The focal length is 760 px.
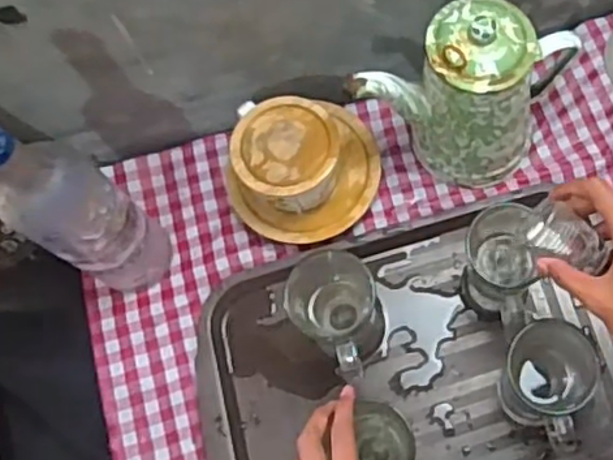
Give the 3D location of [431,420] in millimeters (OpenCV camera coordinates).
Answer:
(124, 182, 739)

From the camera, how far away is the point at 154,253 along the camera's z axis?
84.0 cm

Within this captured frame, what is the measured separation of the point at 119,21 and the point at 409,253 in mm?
351

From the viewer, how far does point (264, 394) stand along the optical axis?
2.553 feet

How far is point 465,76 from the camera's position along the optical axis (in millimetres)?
634

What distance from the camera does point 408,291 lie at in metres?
0.785

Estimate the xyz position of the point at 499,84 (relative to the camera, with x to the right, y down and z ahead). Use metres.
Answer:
(0.166, -0.125, 0.629)

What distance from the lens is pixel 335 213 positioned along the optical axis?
0.787 meters

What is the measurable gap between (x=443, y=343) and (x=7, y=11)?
0.480 meters

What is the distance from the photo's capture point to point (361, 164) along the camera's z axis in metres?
0.798

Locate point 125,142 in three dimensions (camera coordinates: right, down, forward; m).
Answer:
(-0.182, -0.094, 0.853)

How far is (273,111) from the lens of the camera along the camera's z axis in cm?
74.9

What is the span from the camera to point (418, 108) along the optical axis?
703 mm

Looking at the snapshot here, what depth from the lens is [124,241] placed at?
750 millimetres
